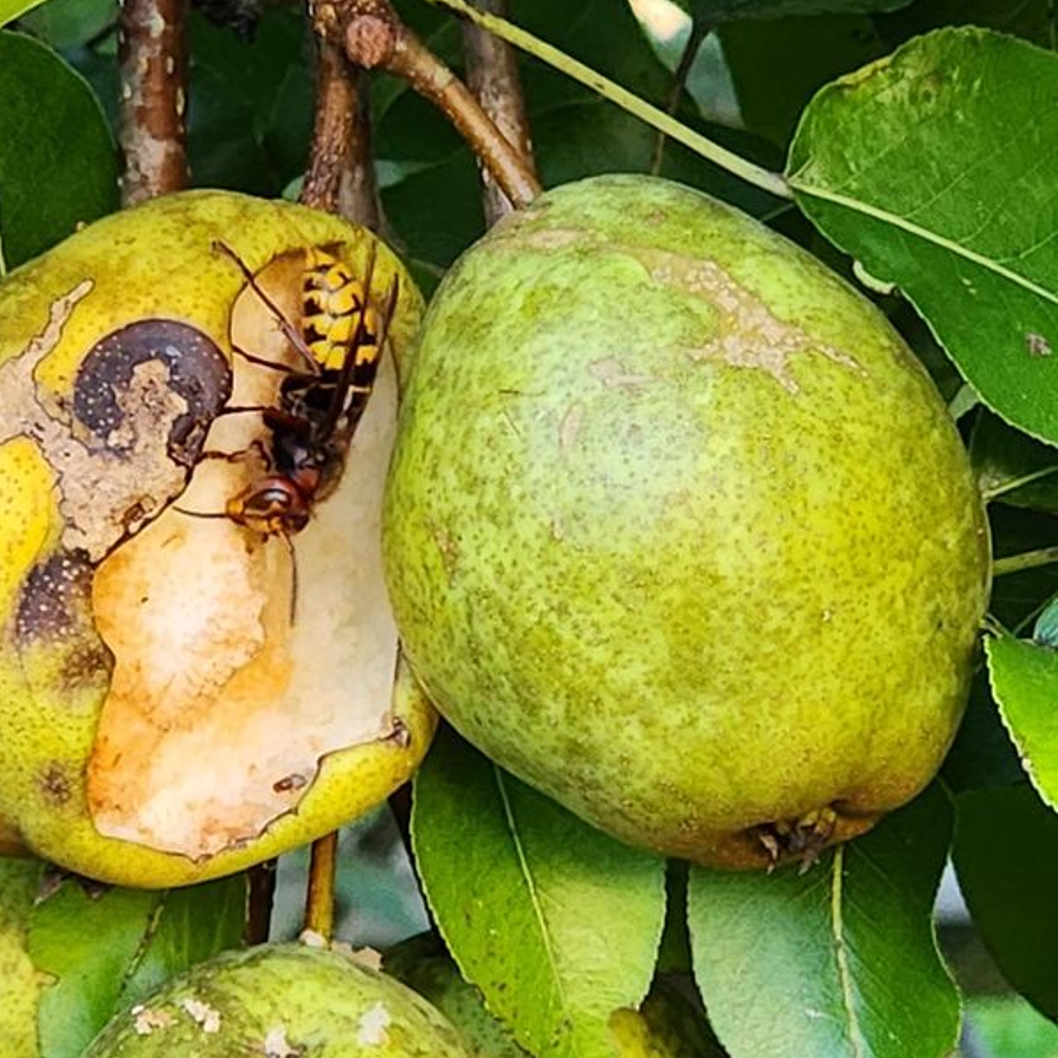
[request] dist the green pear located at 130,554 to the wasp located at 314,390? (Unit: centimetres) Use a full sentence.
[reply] Measured point to point, the green pear located at 130,554 and the wasp located at 314,390 are 2.5cm apart.
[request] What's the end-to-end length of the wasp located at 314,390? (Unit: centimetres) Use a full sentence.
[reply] The actual length of the wasp located at 314,390 is close to 3.1cm.
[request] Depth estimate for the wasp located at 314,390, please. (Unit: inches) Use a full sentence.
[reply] The distance between the lens and the wasp located at 314,390 is 14.9in.
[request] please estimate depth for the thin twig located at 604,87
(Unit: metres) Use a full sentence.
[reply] The thin twig located at 604,87 appears at a camera distance of 0.379m.
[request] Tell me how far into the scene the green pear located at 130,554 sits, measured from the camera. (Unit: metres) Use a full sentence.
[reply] Looking through the camera, the green pear located at 130,554 is about 0.376m away.
